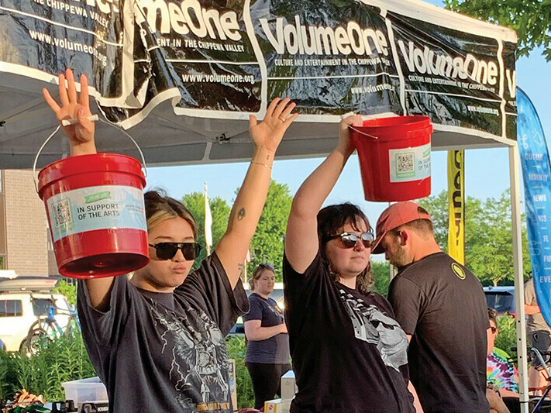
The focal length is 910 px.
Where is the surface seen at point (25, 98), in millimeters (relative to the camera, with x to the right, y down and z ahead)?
(-1363, -592, 4994)

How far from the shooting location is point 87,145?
2.39m

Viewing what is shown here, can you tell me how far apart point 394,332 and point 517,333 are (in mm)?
2131

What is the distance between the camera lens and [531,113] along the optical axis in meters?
6.92

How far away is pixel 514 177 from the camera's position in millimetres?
5484

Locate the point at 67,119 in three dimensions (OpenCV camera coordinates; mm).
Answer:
(-540, -225, 2375)

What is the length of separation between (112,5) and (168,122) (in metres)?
2.31

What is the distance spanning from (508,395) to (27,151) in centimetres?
469

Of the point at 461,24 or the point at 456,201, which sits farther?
the point at 456,201

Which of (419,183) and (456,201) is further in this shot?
(456,201)

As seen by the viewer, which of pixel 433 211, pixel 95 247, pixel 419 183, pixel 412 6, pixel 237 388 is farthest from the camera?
pixel 433 211

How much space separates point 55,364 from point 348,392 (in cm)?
724

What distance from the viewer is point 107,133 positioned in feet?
19.0

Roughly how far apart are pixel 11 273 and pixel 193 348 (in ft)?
71.3

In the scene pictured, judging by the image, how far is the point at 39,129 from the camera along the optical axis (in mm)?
5650

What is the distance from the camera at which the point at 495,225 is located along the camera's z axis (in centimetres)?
6312

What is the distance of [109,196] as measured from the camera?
7.60 feet

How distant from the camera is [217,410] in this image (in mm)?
2565

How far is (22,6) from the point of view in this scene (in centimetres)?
293

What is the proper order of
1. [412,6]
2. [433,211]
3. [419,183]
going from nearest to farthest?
[419,183] → [412,6] → [433,211]

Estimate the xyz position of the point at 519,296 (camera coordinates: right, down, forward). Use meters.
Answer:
(1.43, 0.53, 5.35)

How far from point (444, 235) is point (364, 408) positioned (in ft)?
193

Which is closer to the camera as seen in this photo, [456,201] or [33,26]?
[33,26]
